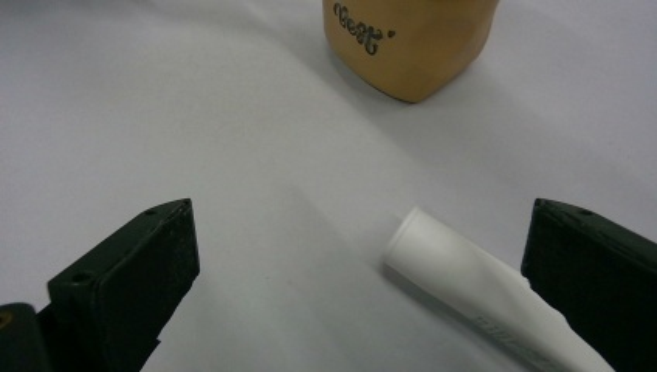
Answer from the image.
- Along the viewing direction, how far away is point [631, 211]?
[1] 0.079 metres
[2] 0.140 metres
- 2
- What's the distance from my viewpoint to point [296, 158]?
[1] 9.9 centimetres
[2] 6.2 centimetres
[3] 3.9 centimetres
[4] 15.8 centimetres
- 4
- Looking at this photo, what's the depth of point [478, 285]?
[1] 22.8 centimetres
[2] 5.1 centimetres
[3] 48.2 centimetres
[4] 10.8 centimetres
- 4
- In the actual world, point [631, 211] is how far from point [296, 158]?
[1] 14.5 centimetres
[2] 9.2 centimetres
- 1
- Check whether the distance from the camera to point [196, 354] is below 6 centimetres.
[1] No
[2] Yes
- 1
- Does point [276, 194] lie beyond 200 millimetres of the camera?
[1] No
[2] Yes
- 1
